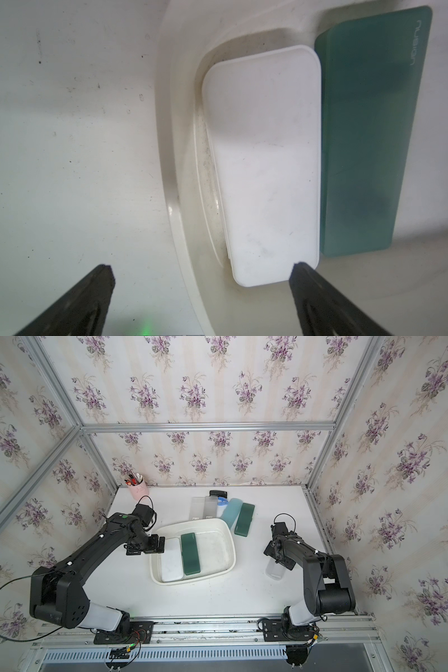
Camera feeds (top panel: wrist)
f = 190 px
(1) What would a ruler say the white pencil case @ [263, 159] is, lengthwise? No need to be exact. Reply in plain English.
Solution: I'd say 198 millimetres.
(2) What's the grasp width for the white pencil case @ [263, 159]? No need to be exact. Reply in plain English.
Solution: 90 millimetres wide.
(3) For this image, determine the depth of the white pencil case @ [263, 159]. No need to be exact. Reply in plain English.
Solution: Roughly 157 millimetres.
